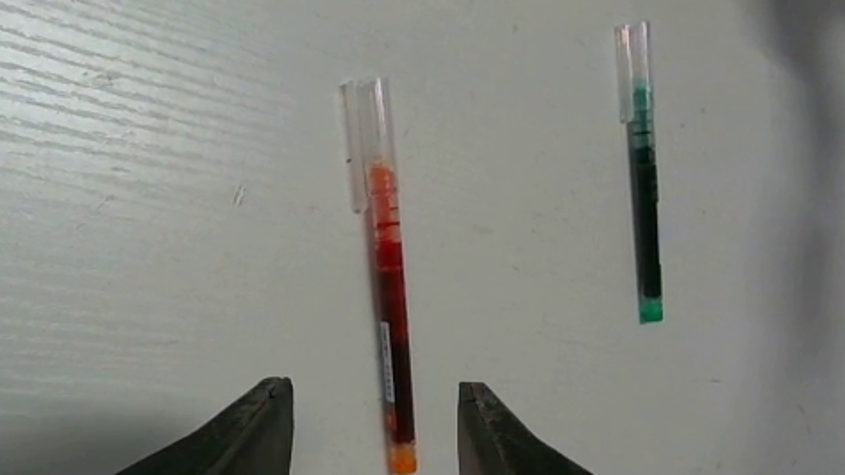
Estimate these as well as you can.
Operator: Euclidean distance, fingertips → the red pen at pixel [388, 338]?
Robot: Approximately 4.0 inches.
